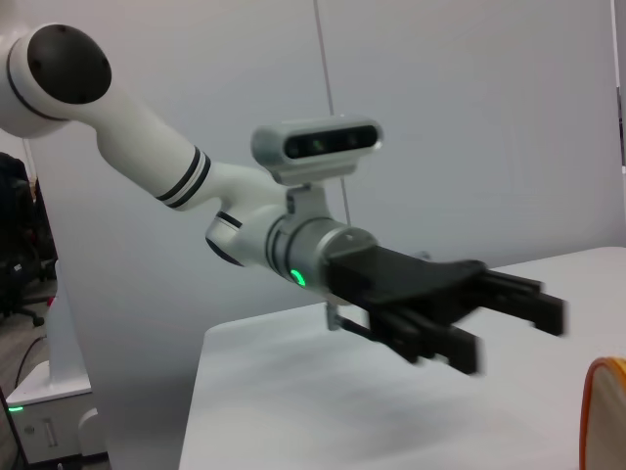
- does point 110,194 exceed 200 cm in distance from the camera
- no
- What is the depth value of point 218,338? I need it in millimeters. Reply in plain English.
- The distance between the lens and point 218,338 is 749 mm.
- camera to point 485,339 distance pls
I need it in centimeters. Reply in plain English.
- The range from the camera to point 485,339 is 63.7 cm.
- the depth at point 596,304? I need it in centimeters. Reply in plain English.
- Point 596,304 is at a depth of 67.6 cm.
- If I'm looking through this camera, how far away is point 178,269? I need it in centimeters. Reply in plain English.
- Along the camera's viewing axis, point 178,269 is 80.3 cm out.
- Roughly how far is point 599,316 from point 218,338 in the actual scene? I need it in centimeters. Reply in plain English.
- Going straight from point 599,316 to point 218,338 covers 44.2 cm.
